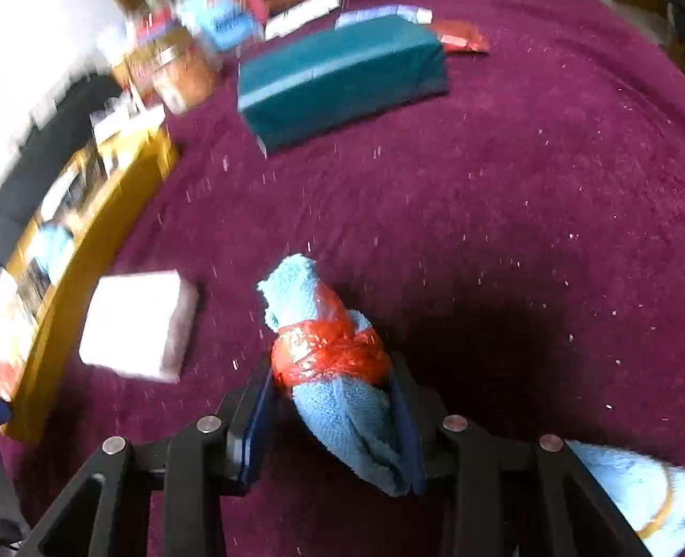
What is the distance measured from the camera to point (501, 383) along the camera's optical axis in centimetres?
11.1

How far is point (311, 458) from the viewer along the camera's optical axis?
118 millimetres

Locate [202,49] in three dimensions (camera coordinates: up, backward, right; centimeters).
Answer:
(29.0, -31.4, -17.5)

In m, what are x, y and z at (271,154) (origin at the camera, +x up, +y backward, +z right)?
(0.091, -0.227, -0.052)

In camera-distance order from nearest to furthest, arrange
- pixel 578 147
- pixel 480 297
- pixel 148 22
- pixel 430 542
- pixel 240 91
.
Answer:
1. pixel 430 542
2. pixel 480 297
3. pixel 578 147
4. pixel 240 91
5. pixel 148 22

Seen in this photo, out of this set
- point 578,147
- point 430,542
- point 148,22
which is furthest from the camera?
point 148,22

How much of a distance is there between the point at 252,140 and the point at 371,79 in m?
0.112

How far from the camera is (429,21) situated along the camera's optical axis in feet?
0.958

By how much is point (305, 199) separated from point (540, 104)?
0.591 feet

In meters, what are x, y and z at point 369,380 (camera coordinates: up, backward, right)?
(-0.031, -0.098, 0.008)

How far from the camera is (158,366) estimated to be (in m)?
0.139

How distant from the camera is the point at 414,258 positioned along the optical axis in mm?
150

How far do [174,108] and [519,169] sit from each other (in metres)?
0.408

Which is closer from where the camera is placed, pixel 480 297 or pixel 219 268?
pixel 480 297

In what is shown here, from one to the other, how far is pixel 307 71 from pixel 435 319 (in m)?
0.170

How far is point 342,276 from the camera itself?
0.156 metres

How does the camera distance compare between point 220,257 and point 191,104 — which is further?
point 191,104

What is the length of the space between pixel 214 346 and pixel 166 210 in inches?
5.63

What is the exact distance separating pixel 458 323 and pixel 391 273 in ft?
0.126

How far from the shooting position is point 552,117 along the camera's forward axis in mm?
169

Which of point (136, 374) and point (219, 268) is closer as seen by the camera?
point (136, 374)

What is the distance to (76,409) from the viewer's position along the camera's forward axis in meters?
0.165

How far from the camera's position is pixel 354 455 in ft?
0.283
